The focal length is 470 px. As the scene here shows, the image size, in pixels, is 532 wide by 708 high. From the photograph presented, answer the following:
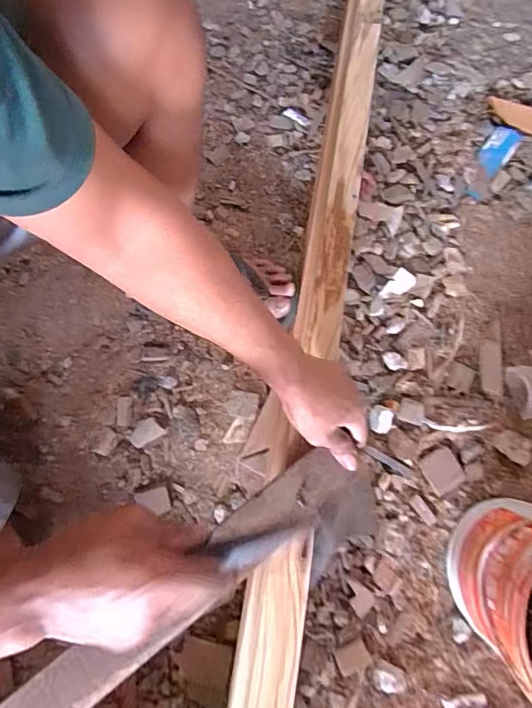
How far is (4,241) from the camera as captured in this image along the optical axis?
44.6 centimetres

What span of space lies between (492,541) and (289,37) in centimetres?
87.6

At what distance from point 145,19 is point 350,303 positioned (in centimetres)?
54.7

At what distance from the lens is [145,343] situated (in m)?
0.718

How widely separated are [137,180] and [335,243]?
14.57 inches

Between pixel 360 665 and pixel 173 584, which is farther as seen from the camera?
pixel 360 665

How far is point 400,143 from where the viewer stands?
803mm

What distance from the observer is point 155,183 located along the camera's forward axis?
332 millimetres

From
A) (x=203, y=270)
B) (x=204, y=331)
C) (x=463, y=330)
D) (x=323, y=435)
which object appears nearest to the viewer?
(x=203, y=270)

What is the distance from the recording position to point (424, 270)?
765 millimetres

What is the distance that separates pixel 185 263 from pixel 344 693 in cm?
59.2

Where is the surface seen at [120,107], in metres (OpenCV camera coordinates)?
(-0.113, -0.194, 0.319)

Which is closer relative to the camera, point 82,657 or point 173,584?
point 173,584

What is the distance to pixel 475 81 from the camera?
0.839 metres

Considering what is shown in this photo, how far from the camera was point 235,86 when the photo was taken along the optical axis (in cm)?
79.1

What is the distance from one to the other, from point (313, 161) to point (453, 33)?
0.437m

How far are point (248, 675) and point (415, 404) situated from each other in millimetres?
380

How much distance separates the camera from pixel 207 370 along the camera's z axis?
72.2cm

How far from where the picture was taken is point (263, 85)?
0.798 metres

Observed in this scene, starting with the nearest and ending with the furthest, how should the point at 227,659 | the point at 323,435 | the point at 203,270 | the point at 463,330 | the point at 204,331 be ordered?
the point at 203,270
the point at 204,331
the point at 323,435
the point at 227,659
the point at 463,330

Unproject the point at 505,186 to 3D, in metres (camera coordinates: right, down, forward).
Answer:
(0.412, -0.307, 0.799)

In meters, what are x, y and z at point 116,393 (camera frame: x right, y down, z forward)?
(-0.222, 0.039, 0.706)

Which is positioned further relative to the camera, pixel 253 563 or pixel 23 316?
pixel 23 316
